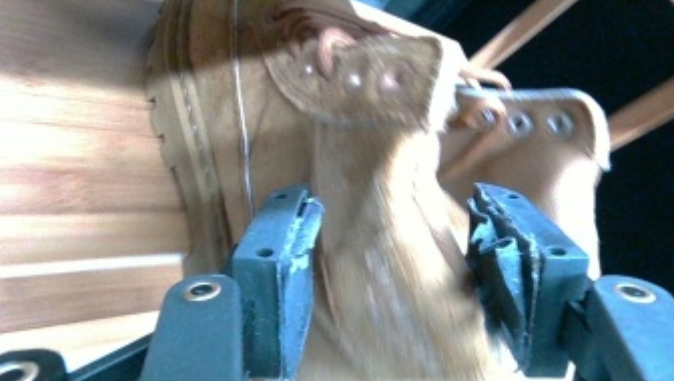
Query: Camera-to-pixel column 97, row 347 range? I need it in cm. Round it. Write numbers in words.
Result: thirty-one centimetres
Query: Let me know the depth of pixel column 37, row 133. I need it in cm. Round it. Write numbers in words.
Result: eighteen centimetres
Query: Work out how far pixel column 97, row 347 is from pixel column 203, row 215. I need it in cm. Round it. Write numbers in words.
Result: twenty centimetres
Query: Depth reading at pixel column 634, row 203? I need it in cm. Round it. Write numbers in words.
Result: fifty-eight centimetres
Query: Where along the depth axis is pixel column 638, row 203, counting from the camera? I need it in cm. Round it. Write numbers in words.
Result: fifty-eight centimetres
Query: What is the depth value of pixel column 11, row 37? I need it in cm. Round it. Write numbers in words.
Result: twenty centimetres
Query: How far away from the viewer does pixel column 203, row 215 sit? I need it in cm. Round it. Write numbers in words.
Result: nineteen centimetres
